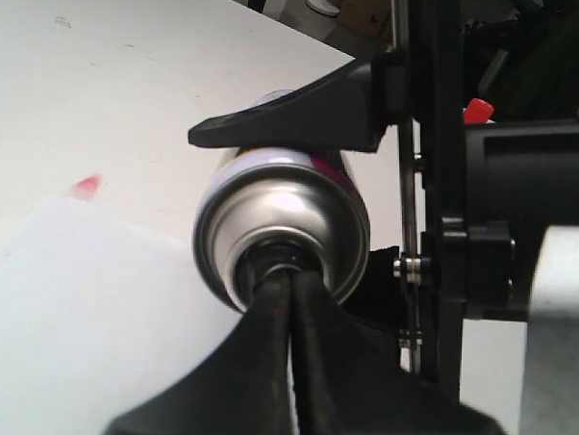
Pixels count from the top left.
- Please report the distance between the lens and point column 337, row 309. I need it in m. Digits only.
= 0.097
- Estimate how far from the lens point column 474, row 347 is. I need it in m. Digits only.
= 0.353
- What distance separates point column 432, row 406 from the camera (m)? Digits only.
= 0.062
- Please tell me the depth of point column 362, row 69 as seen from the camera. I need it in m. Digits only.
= 0.142
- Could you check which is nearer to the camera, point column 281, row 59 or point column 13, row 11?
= point column 13, row 11
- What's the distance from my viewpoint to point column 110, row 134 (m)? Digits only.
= 0.386
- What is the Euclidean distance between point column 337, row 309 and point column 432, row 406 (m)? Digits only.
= 0.036
